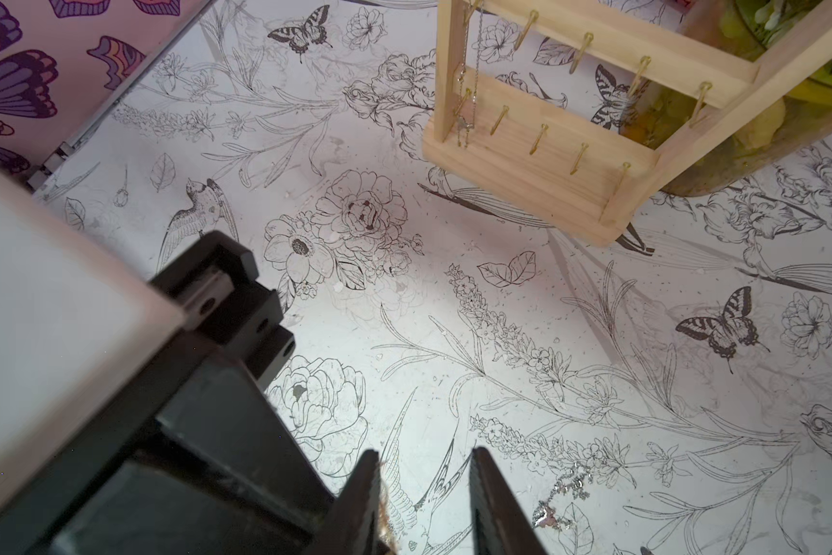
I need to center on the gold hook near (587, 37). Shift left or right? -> right
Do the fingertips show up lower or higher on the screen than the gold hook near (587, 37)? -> lower
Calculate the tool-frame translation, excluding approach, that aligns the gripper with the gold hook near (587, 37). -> right by 10.8 centimetres / up by 12.9 centimetres
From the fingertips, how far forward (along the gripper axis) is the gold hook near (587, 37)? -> 20.3 centimetres
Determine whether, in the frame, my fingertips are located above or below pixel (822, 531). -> above
